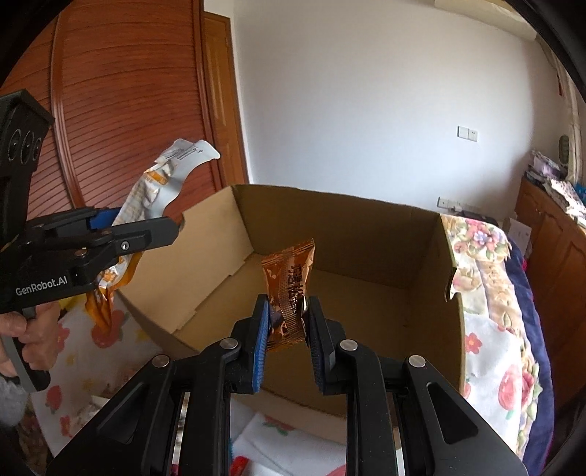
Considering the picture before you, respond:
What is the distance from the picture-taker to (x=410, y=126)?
1.31 meters

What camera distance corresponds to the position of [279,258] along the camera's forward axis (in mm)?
138

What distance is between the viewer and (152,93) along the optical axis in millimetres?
623

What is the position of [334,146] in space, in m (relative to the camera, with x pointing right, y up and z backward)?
(0.379, 0.772, -1.676)

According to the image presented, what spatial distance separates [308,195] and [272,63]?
72.54 inches

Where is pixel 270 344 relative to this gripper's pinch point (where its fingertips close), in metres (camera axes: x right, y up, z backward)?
(-0.009, -0.011, 0.030)

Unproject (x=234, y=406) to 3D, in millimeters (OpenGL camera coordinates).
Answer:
(-51, -160, -173)

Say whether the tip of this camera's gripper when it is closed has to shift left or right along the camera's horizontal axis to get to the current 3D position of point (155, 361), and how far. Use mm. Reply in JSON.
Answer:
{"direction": "left", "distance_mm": 47}

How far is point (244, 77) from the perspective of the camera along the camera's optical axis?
1.60 meters

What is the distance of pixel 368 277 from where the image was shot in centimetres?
30.5

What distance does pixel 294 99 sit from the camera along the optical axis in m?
1.58

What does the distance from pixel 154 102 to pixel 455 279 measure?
1282 mm

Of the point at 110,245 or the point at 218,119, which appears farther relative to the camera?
the point at 218,119

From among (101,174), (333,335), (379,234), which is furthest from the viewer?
(101,174)

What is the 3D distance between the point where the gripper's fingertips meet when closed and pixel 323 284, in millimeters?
193

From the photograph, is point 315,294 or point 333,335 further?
point 315,294

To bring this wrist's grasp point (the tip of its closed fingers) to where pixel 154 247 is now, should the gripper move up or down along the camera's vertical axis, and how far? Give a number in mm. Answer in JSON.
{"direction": "up", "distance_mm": 33}

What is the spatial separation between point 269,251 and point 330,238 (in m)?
0.11

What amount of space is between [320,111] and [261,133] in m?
0.60

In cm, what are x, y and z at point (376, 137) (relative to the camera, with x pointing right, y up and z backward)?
(67.5, 79.5, -148.3)

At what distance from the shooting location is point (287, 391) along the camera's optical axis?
0.19 m

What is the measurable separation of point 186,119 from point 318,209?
88.0 cm

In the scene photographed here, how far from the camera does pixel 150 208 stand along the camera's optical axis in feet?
0.43

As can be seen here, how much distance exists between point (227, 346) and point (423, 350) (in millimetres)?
163

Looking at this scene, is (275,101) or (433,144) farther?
(275,101)

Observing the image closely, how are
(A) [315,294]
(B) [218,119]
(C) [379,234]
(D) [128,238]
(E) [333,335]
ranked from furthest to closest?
(B) [218,119], (A) [315,294], (C) [379,234], (D) [128,238], (E) [333,335]

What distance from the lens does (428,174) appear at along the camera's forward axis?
1441 millimetres
